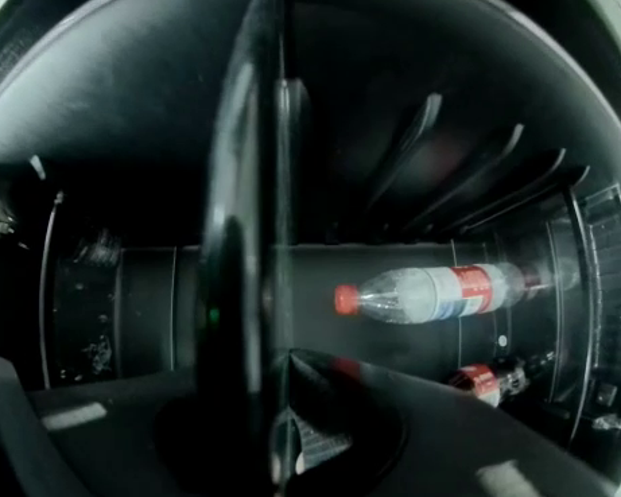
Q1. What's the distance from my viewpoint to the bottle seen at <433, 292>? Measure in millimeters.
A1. About 208 mm.

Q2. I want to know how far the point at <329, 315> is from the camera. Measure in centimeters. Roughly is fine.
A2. About 31 cm.

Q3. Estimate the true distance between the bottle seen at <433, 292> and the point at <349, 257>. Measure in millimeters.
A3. About 148 mm.

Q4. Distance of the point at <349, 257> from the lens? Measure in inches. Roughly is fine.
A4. About 13 in.

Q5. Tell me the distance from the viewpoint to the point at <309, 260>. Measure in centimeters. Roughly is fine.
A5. About 33 cm.

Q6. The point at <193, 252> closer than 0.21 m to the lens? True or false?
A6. False.

